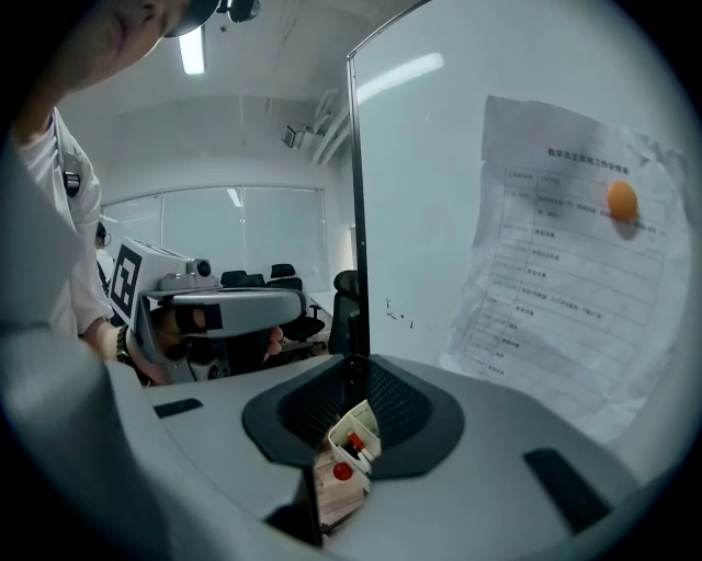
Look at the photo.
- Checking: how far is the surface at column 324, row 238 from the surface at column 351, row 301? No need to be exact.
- 1.7 meters.
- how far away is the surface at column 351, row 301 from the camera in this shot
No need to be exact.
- 1.1 meters.
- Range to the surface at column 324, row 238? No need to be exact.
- 2.5 meters.
